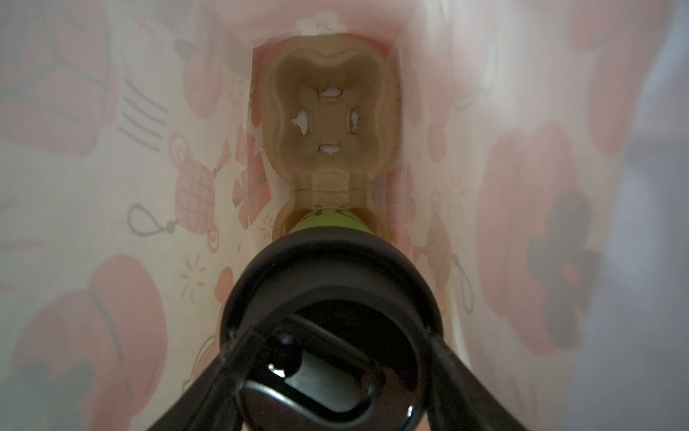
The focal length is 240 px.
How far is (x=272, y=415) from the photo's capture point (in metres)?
0.071

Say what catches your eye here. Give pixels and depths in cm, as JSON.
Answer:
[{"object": "carrier", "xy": [328, 93], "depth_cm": 18.3}]

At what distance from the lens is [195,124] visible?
125 millimetres

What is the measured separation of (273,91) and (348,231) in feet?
0.427

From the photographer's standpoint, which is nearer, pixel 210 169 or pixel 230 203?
pixel 210 169

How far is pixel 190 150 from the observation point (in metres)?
0.122

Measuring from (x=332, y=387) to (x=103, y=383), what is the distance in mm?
73

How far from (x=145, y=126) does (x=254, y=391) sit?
9.7cm

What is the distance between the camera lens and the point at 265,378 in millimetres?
70

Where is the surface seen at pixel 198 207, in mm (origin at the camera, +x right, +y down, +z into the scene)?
(-73, 2, 130)

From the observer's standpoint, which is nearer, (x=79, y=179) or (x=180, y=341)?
(x=79, y=179)

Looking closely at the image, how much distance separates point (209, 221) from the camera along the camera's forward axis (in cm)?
14.1

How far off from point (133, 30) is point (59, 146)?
4.8 cm

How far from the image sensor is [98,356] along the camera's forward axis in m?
0.076

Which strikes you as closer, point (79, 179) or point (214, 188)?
point (79, 179)

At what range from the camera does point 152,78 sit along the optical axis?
96mm

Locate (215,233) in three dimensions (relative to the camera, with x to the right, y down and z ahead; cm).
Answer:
(-7.3, 1.7, 14.8)

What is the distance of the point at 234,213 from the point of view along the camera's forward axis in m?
0.172
